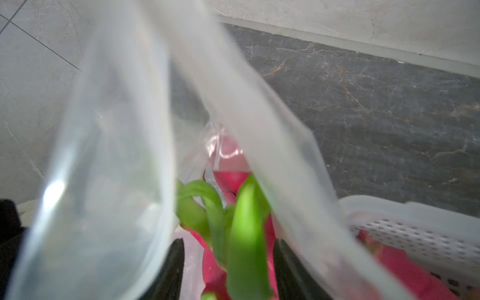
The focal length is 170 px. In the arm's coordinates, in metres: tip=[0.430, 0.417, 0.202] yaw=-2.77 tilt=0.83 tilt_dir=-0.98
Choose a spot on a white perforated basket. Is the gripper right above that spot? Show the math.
White perforated basket: pixel (417, 227)
Where the gripper would land: (232, 246)
Gap right in the image ≈ 0.142 m
Gap up in the image ≈ 0.006 m
Image right, in the arm's axes = (cos(yaw), sin(yaw)) = (cos(-2.77), sin(-2.77)) = (-0.932, -0.363)
Image up, in the arm's axes = (-sin(yaw), cos(yaw)) = (0.363, -0.932)
Move = gap right × image right + gap up × image up = 0.142 × (-0.932, -0.363) + 0.006 × (0.363, -0.932) = (-0.130, -0.057) m
Target = tip + move = (0.430, 0.417) + (-0.130, -0.057) = (0.300, 0.360) m
Length of the move = √((-0.130)² + (-0.057)²) = 0.142 m
Lined up (within 0.02 m)? 0.142 ≥ 0.02, so no
